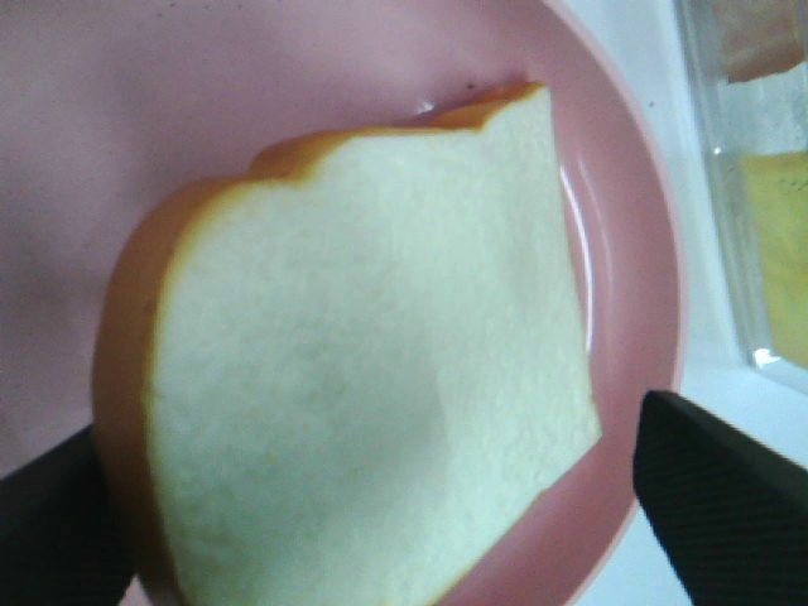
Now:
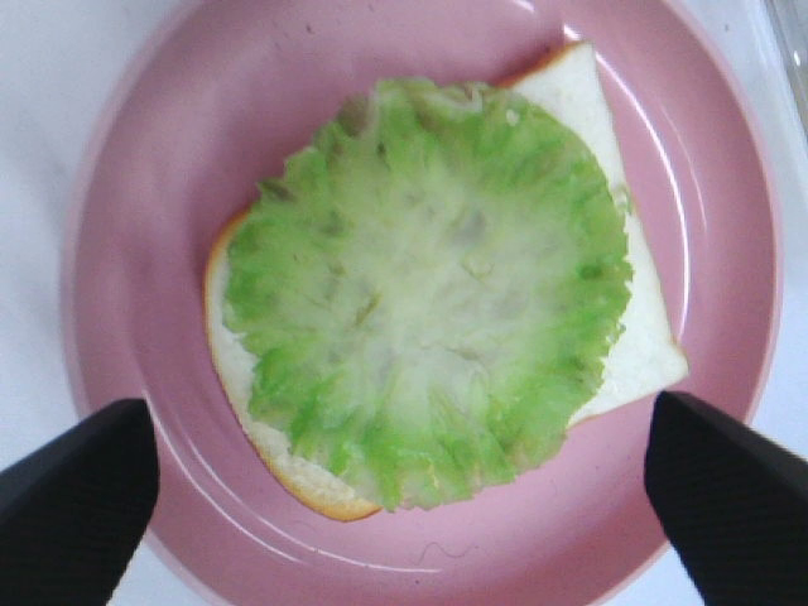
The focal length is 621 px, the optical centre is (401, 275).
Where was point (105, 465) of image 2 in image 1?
on the gripper
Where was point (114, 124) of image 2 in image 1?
out of view
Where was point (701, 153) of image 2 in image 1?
[615, 221]
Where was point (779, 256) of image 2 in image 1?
[679, 340]
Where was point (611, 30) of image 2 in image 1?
[543, 77]
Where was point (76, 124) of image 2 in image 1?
out of view
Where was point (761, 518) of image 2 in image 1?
on the gripper
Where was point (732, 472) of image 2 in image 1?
on the gripper
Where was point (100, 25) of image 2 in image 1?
out of view
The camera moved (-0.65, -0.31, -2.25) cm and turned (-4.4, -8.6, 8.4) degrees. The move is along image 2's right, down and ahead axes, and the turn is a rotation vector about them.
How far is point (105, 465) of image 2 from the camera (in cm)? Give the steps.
Same point in image 1: it moves with the camera, so can't triangulate
Depth by eye ~ 10.1 cm
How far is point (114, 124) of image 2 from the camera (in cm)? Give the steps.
Same point in image 1: out of view, so can't triangulate
Depth by eye ~ 14.7 cm
